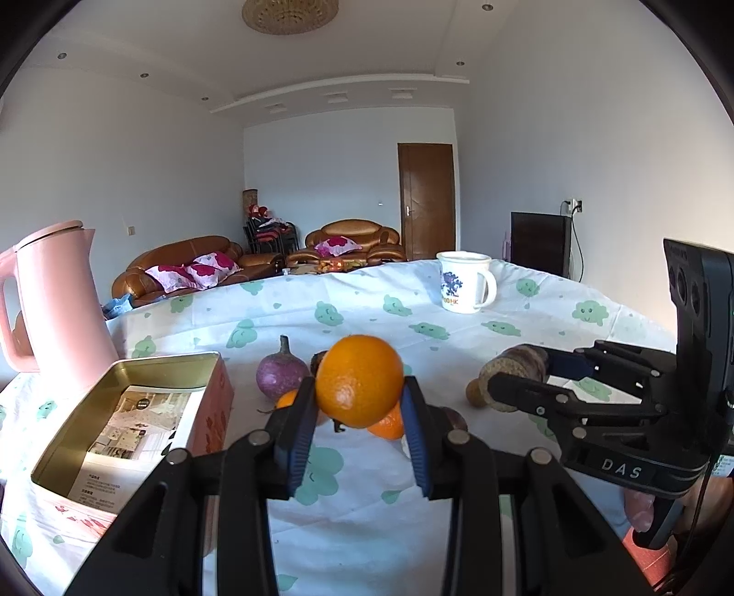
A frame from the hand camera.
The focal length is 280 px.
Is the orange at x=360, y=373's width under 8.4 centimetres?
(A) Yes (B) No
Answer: A
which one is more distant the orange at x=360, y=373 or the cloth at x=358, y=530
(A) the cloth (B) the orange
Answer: A
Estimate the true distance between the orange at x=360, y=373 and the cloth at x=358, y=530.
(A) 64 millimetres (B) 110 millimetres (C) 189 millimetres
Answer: B
